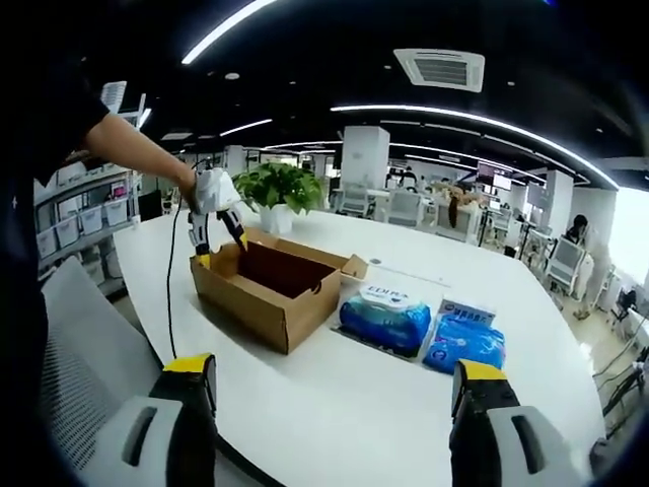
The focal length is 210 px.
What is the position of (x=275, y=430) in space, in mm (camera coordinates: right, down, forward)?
(-67, 192, 180)

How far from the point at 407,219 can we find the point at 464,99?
9.148ft

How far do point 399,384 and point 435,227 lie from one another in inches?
89.34

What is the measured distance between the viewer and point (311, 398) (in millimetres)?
231

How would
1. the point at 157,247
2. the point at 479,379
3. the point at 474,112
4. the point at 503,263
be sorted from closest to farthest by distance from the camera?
the point at 479,379
the point at 157,247
the point at 503,263
the point at 474,112

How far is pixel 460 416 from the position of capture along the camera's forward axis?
0.061 meters

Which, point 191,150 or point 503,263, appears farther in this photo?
point 191,150

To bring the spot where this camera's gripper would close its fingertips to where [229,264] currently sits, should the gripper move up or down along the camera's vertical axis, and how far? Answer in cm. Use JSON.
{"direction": "up", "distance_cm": 4.8}

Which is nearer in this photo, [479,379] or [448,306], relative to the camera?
[479,379]

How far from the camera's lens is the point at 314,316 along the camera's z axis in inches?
13.42

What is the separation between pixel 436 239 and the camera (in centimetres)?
99.2

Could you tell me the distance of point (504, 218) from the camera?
3506 mm

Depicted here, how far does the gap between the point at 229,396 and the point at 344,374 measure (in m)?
0.161

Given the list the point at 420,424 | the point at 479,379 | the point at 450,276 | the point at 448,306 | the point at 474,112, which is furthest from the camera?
the point at 474,112

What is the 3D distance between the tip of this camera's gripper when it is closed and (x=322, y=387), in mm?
168

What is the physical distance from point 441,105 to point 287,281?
14.905ft

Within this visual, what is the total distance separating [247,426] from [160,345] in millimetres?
218

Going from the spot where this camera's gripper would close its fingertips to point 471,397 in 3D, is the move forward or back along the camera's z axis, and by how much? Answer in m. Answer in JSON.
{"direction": "back", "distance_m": 0.065}

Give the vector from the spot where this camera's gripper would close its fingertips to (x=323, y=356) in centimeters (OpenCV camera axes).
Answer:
(-2.7, 8.9, 17.5)

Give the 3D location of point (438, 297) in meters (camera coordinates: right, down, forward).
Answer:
(0.256, 0.090, 0.479)

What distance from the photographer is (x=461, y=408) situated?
0.210 feet

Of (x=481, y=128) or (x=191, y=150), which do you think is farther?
(x=191, y=150)

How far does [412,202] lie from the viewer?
262.6cm

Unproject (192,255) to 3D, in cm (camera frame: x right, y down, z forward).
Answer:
(-48.2, -2.1, 61.3)

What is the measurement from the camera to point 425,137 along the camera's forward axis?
16.061ft

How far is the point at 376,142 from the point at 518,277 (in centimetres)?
525.2

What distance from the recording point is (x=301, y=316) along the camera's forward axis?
303 millimetres
